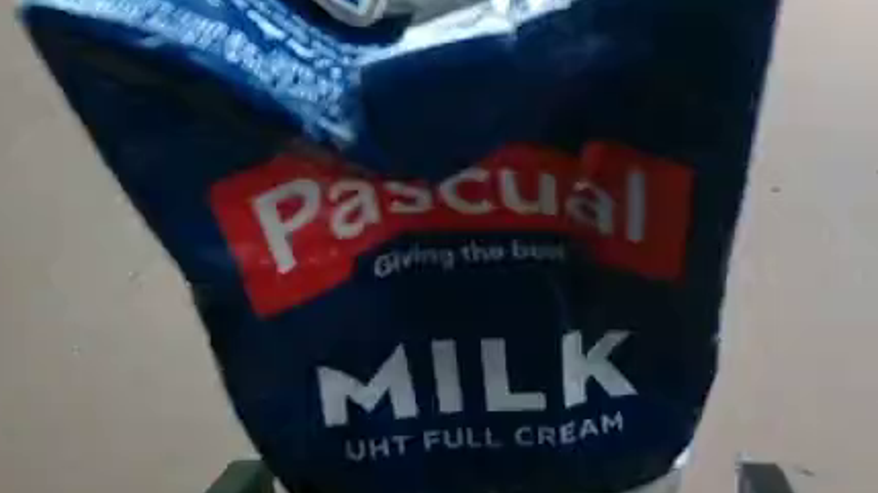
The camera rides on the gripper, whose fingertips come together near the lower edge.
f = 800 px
Q: alignment move for the milk carton at (463, 232)? Use inches.
A: Left: 0.1 inches, up: 2.2 inches
